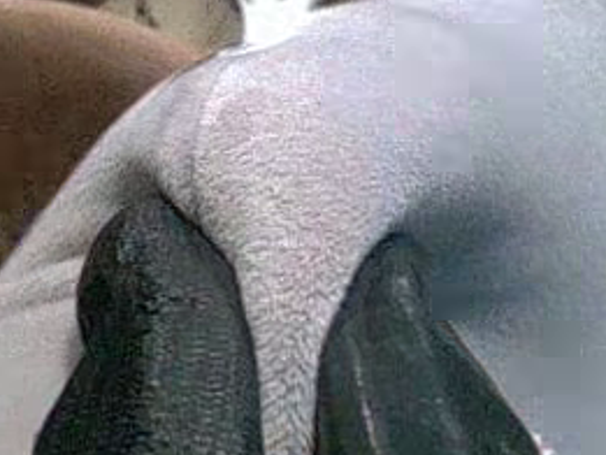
- how far is the point at (474, 128) from the surface at (523, 10) in real life
- 4.6 centimeters
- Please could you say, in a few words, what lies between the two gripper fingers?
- A fold of pale fabric.
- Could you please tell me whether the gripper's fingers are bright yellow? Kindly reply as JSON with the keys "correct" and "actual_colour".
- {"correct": false, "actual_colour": "black"}
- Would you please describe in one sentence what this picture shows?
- A close-up view shows two dark gripper fingers pressing into a pale, soft, textured cloth item, with a brown surface visible at the upper left.
